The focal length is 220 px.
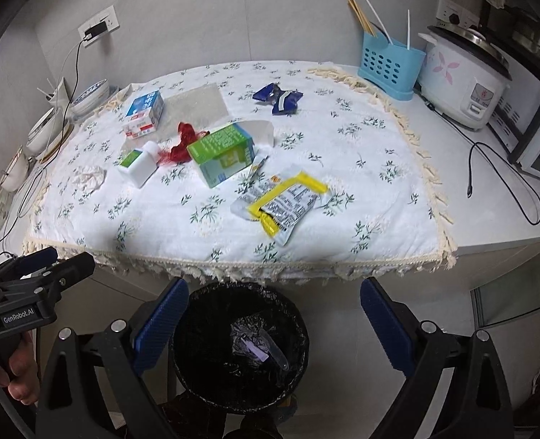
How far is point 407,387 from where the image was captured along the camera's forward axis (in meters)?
0.039

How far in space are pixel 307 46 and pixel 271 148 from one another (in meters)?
0.407

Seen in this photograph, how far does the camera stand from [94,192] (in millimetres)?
307

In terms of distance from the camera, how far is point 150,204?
280mm

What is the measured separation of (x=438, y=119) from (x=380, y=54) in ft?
0.666

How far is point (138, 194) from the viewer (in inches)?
11.49

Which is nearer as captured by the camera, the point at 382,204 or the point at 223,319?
the point at 382,204

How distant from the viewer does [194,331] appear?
445 millimetres

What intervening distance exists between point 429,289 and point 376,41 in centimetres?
116.1

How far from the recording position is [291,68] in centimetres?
47.9

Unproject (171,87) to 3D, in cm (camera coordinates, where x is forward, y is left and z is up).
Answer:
(48.5, 27.3, 36.2)

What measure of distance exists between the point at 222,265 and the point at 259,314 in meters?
0.403

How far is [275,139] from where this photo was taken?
1.072 ft

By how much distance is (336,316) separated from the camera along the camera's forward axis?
3.077 feet

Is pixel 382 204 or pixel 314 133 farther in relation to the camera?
pixel 314 133

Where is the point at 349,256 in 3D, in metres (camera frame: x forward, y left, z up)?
(0.231, -0.087, -0.041)

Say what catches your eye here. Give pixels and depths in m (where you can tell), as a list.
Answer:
- green box (223, 155): 0.254 m
- rice cooker (465, 83)
- blue utensil caddy (390, 66): 0.364 m
- yellow-and-silver wrapper (285, 205): 0.237 m
- black-lined trash bin (300, 345): 0.372 m
- blue wrapper (280, 95): 0.362 m

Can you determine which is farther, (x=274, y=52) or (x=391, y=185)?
(x=274, y=52)
